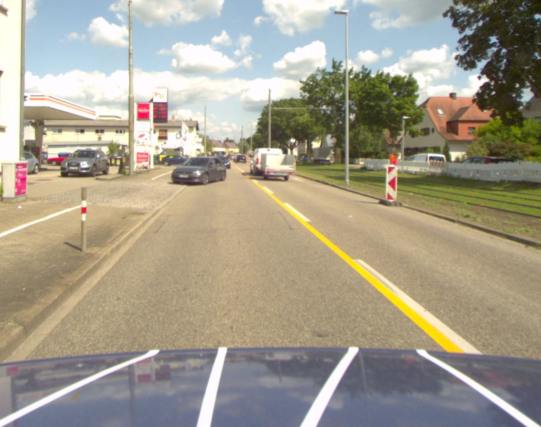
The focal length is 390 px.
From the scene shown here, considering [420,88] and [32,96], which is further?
[420,88]

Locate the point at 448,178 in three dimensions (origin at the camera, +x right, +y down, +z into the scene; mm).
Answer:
(10865, -2366, 25737)

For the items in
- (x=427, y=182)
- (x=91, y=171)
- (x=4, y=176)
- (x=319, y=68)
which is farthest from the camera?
(x=319, y=68)

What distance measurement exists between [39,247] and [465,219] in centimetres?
953

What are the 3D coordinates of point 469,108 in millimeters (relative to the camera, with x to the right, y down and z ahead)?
(26263, -14386, 54117)

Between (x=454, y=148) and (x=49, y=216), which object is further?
(x=454, y=148)

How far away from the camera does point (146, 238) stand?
7.55 m

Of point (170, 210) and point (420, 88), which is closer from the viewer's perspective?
point (170, 210)

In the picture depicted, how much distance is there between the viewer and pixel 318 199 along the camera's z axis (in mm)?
13601

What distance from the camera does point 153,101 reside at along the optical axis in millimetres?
33161

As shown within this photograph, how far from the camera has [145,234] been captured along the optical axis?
791 centimetres

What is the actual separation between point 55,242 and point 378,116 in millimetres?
33477

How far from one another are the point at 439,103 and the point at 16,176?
5855 centimetres

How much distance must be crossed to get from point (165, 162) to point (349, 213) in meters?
37.5

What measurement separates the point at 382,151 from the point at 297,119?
14.9 metres

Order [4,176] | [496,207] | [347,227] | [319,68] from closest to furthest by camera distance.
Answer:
[347,227] → [4,176] → [496,207] → [319,68]

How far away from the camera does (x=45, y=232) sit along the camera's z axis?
7233 mm

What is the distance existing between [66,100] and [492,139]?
38981 millimetres

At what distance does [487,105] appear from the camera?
22.9m

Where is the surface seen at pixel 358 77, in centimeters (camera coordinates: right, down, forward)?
(1153, -1831, 5172)

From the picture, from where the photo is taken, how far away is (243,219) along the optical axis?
952cm

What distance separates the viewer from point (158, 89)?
32.8 meters

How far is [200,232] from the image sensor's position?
8133 mm
